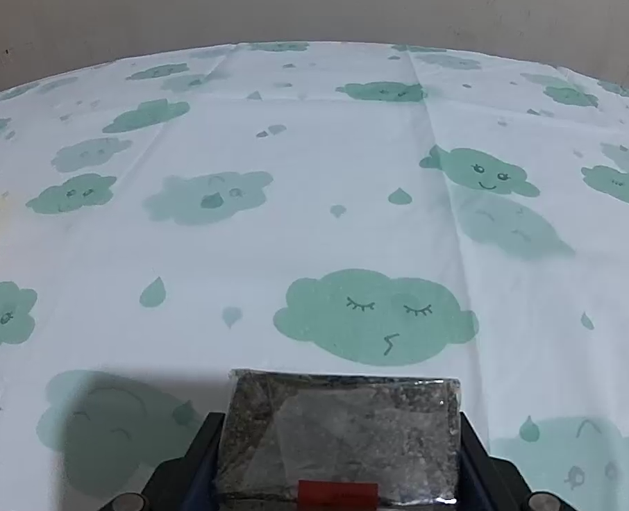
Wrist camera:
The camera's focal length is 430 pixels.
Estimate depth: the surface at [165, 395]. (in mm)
132 mm
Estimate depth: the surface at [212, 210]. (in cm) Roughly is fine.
20 cm
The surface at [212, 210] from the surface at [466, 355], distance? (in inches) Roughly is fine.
5 in
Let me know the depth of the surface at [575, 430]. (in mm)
114 mm
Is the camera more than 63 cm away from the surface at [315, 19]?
Yes
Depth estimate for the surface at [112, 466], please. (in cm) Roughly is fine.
11 cm
